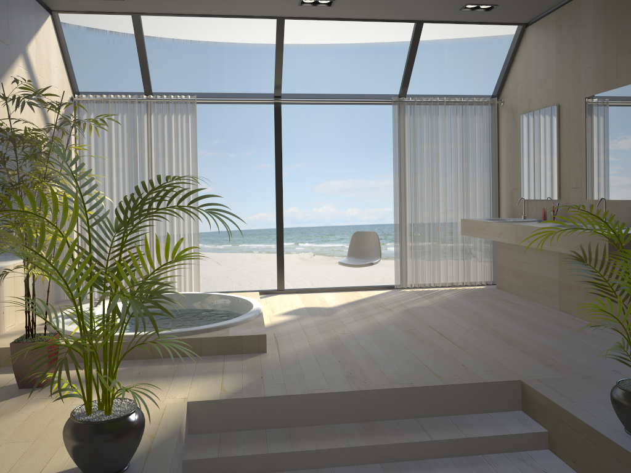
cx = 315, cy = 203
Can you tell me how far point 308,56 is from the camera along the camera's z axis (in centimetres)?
1615

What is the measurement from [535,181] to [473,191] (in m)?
0.78

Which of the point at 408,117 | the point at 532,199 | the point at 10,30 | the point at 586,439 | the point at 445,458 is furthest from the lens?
the point at 408,117

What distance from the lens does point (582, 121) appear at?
4648mm

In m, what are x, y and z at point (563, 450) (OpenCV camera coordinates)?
(1.21, 1.20, 2.66)

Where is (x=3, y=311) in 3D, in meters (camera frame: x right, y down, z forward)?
(-2.19, 0.75, 3.83)

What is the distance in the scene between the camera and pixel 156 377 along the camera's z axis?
10.5 ft

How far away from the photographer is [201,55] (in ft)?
51.2

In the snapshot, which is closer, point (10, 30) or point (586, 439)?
point (586, 439)

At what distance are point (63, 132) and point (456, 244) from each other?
423cm

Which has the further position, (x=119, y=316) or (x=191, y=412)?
(x=191, y=412)

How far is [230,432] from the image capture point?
112 inches

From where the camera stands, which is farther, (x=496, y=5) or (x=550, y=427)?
(x=496, y=5)

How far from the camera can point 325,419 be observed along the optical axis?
2.91m

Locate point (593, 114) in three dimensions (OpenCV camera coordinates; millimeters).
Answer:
(2296, -741, 4512)

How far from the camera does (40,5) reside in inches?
183

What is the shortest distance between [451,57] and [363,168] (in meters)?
4.09

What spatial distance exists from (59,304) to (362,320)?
2673 millimetres

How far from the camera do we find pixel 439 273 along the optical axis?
5.99 m

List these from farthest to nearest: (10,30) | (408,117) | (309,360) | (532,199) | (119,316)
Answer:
(408,117) → (532,199) → (10,30) → (309,360) → (119,316)

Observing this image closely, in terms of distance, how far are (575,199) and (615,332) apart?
1216 millimetres

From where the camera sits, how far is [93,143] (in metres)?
5.53

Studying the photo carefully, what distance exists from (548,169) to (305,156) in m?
11.4
